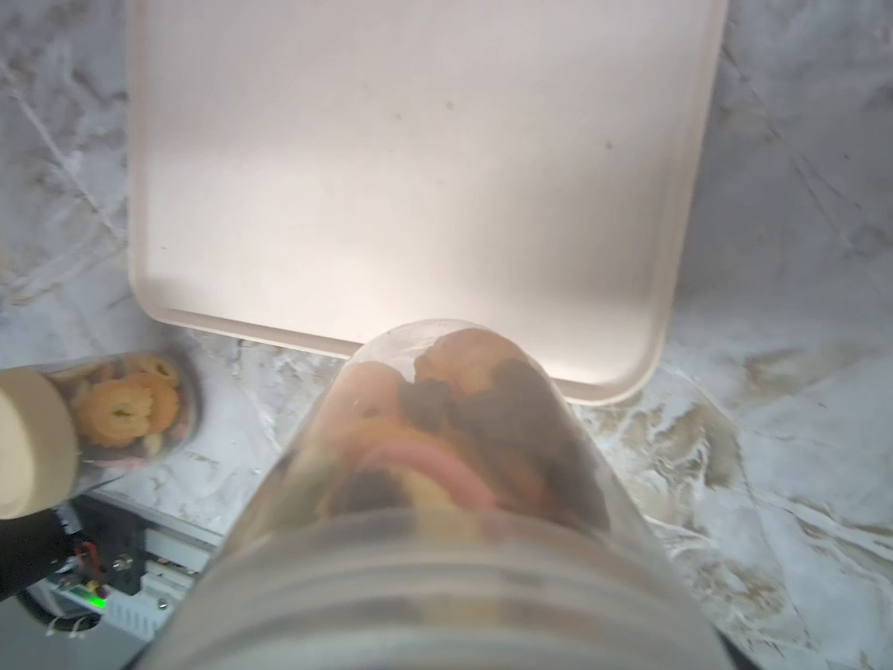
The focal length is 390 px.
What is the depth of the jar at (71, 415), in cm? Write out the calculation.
True span ≈ 7.8 cm
Edge pixels: (60, 363), (88, 489)
Apparent span = √((88 − 60)² + (489 − 363)²) = 129 px
Distance from the camera = focal length × true span / apparent span = 390 × 7.8 / 129 = 23.6 cm
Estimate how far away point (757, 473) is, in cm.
20.8
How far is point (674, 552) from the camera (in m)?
0.224
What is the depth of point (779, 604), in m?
0.211
